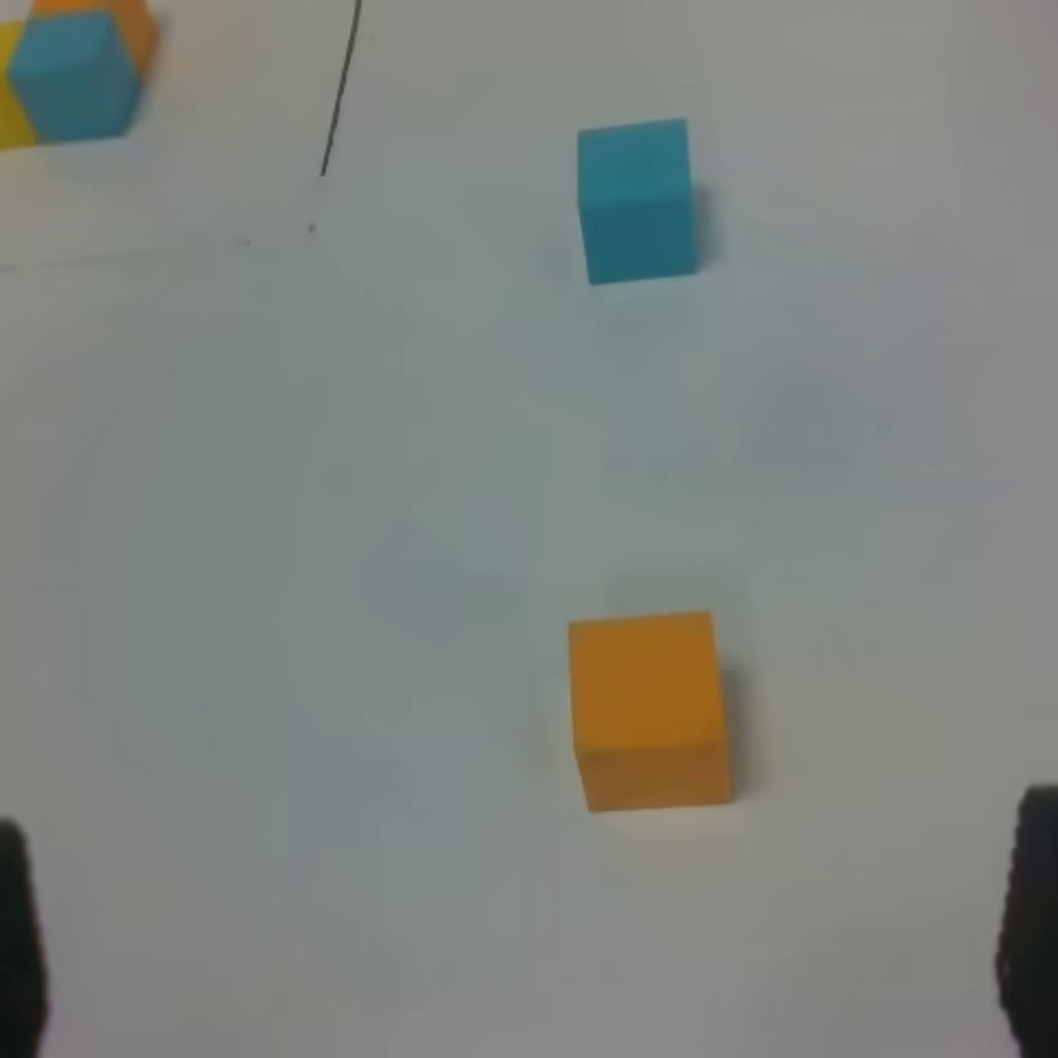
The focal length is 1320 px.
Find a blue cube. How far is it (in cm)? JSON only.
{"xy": [635, 199], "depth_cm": 46.8}
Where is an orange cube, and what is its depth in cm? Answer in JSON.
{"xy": [651, 706], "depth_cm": 35.4}
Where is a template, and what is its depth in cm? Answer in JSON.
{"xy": [42, 73], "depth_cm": 59.5}
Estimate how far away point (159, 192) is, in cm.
59.0
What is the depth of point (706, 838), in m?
0.364
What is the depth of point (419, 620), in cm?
42.5
